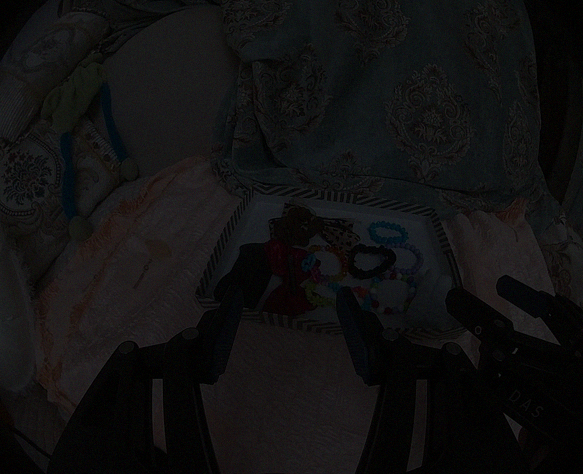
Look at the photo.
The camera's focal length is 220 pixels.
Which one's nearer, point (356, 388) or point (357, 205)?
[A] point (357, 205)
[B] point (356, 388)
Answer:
B
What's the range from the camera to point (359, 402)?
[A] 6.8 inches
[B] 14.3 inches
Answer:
A
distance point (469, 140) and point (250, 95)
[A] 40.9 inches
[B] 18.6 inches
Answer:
B
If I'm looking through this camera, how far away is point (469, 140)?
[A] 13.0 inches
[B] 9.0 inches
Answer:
A
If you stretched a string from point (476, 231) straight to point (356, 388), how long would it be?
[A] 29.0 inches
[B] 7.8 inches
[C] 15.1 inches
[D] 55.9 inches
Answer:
C
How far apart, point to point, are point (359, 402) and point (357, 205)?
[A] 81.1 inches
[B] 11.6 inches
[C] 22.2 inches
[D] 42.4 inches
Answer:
B
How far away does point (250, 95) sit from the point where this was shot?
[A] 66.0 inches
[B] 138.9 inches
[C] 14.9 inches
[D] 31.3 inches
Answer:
C
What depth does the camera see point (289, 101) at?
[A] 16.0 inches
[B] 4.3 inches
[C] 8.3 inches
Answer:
A
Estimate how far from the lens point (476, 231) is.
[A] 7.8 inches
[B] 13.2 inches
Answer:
B
